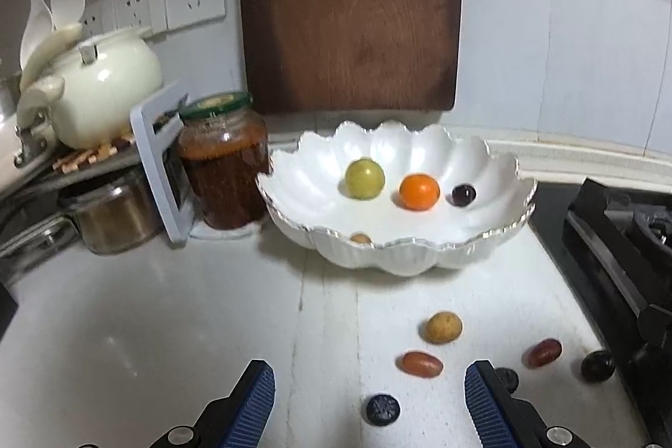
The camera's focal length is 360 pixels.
If the camera's view of one object were obstructed by the other after lining them up, which would be doing the obstructing, the blueberry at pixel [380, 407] or the green fruit at pixel [365, 179]?
the blueberry
If you index the photo as a matrix with rows counted from the top, does the green fruit at pixel [365, 179] sit in a later row than the blueberry?
no
